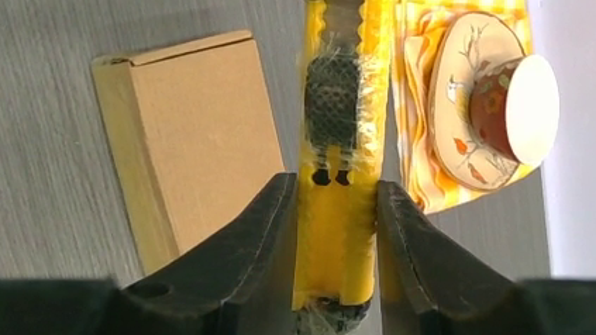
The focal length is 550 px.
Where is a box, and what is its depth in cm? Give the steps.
Position in the image: (185, 107)
Edges: (115, 167), (275, 130)
Apparent size = √((275 − 115)² + (167 − 130)²) = 164 px
Real size ≈ 10.6 cm
Distance from the camera = focal length × real size ÷ apparent size = 550 × 10.6 ÷ 164 = 35.5 cm
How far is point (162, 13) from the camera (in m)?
0.38
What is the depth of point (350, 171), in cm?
13.9
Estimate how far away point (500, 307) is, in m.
0.04
